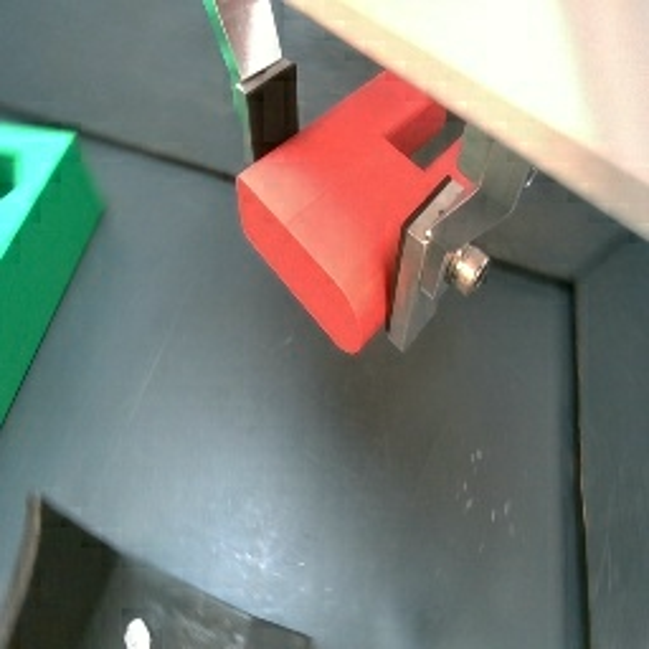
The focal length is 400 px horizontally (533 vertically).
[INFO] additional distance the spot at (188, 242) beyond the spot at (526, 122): 22.6 centimetres
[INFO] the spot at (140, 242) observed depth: 29.2 centimetres
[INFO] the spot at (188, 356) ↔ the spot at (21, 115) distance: 26.4 centimetres
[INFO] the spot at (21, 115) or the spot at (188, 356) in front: The spot at (188, 356)
